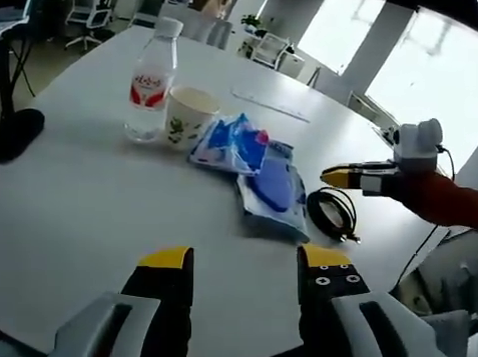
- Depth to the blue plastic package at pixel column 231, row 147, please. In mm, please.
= 291
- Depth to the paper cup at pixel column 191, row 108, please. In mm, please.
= 254
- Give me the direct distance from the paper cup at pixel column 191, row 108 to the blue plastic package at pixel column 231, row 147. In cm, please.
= 7.7
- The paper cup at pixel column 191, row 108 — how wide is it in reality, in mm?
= 61
